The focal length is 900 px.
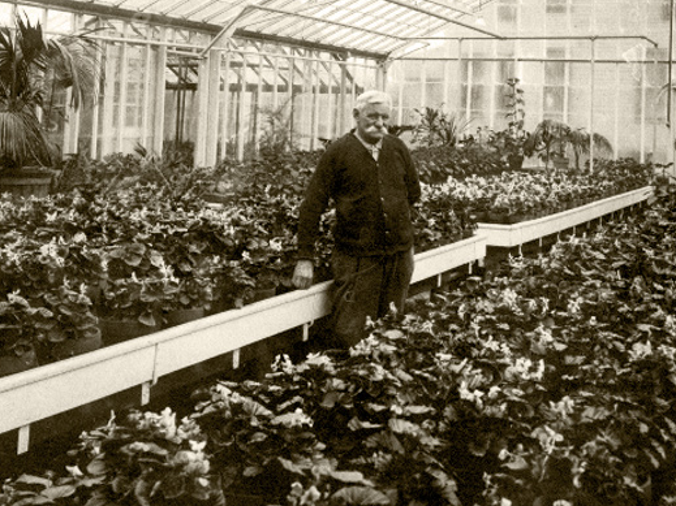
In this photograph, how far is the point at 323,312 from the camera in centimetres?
426

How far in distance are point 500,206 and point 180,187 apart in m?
2.67

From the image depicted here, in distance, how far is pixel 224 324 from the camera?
3636 millimetres

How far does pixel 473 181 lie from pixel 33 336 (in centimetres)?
587

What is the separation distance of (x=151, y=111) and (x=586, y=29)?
29.0ft

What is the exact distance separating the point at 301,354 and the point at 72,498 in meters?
2.61

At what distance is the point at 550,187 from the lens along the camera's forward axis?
8.77 metres

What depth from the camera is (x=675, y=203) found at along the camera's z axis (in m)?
6.55

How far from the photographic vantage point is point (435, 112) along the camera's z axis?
1465cm

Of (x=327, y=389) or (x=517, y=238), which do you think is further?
(x=517, y=238)

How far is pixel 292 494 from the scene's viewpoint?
1661mm

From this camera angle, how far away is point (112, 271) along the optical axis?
12.5 ft

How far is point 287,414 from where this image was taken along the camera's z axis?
6.62 ft

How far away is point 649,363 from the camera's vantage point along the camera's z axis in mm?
2640

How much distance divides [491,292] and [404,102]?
15.1 meters

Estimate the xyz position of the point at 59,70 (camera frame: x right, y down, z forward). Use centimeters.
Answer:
(-202, -132, 656)

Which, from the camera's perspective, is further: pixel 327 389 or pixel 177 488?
pixel 327 389

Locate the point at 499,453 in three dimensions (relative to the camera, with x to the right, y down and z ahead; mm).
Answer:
(369, 458, 2057)

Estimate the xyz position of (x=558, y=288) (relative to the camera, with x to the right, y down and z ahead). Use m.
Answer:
(0.99, 0.16, 4.00)

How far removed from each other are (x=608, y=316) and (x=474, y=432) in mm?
1363

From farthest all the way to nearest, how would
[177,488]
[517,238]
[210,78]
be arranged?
[210,78] > [517,238] > [177,488]

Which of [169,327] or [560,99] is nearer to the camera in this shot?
[169,327]

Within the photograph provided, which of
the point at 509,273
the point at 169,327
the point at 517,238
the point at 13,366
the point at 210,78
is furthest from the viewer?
the point at 210,78
